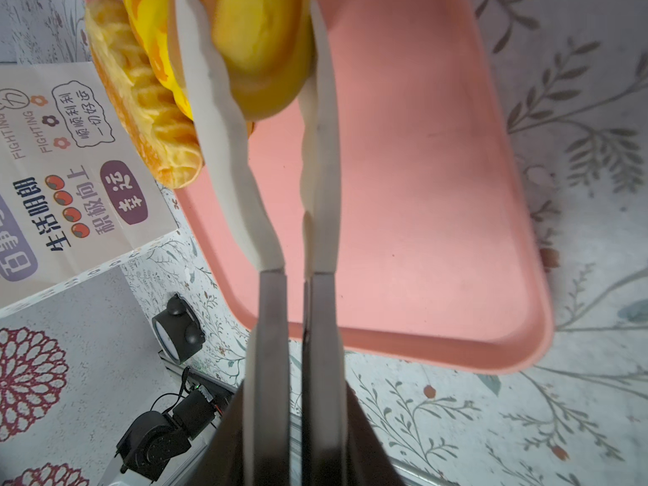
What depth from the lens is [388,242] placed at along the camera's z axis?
0.160 metres

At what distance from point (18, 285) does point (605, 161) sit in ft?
1.304

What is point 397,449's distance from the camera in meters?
0.238

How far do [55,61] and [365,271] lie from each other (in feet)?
1.817

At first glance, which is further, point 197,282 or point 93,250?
point 197,282

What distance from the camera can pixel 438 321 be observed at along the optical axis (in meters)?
0.161

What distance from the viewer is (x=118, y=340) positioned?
676 millimetres

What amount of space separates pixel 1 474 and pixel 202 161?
79.9 centimetres

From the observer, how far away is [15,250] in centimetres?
23.1

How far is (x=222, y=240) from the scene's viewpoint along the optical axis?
0.272m

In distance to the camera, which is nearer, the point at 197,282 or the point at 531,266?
the point at 531,266

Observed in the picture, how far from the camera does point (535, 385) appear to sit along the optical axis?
0.487ft

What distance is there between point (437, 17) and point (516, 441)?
199mm

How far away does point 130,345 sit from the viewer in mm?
696

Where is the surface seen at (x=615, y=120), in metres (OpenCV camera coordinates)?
(0.090, -0.036, 0.097)

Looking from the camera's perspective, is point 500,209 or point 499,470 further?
point 499,470

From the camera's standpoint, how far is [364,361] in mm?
218

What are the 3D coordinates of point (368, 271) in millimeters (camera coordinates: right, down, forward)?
(26, 16, 176)

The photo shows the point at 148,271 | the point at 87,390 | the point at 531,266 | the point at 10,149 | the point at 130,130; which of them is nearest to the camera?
the point at 531,266

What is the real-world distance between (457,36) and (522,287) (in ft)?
0.321

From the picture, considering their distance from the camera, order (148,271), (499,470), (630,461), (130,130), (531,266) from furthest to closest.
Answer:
1. (148,271)
2. (130,130)
3. (499,470)
4. (630,461)
5. (531,266)

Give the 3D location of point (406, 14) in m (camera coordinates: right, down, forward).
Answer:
(0.032, -0.084, 0.112)

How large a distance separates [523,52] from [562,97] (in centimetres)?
1.9
